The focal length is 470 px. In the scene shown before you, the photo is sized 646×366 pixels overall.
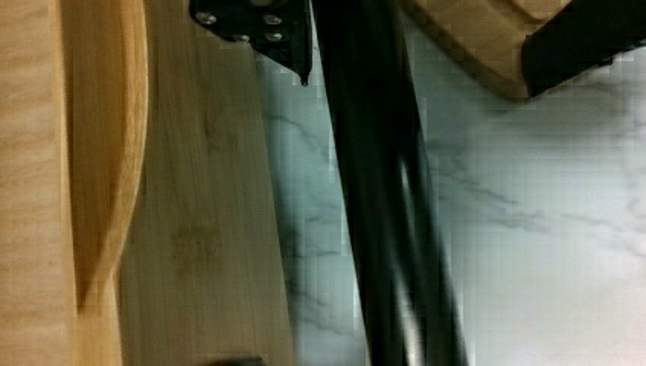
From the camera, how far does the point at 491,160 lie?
0.627 feet

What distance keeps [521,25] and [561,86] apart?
30 millimetres

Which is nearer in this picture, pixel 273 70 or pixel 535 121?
pixel 535 121

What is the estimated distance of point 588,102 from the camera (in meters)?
0.18

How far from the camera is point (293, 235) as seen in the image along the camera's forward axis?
207 millimetres

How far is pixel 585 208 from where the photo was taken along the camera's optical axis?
18.0cm

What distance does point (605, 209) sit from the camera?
0.18 m

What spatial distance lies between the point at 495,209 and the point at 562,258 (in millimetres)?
30

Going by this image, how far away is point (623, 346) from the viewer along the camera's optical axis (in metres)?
0.17

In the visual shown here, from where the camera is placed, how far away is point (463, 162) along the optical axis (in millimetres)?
194

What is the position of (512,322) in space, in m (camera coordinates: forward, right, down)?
(0.181, 0.070, 0.055)

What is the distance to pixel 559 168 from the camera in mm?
185

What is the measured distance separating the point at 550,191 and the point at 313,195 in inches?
3.80

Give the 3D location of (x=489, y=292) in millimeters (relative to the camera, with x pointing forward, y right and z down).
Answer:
(184, 62, 45)

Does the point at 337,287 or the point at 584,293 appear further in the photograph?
the point at 337,287

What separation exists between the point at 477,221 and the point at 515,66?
62 millimetres

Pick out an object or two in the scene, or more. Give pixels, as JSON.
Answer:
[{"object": "bar", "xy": [381, 199]}, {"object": "bamboo cutting board", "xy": [198, 229]}]
